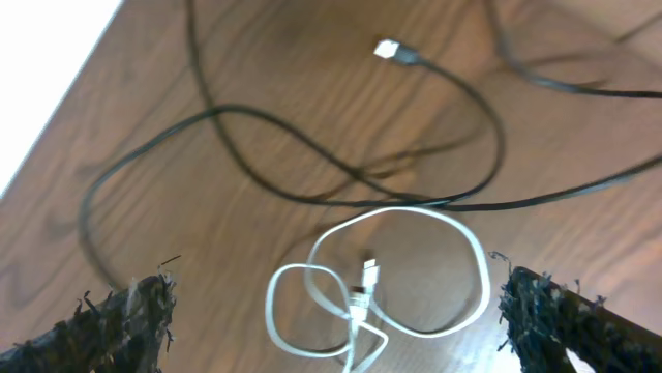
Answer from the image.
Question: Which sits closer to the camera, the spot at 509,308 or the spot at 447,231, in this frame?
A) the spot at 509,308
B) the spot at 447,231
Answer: A)

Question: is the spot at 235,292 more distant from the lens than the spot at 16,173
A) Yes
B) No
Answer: B)

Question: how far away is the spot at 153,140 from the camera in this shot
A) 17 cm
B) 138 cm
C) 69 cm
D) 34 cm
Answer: D)

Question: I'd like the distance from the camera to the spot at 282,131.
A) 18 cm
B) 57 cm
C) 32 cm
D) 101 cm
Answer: C)

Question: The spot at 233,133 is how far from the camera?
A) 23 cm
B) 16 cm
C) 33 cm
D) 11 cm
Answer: C)

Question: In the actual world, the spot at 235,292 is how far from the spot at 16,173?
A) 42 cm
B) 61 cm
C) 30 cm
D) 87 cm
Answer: C)

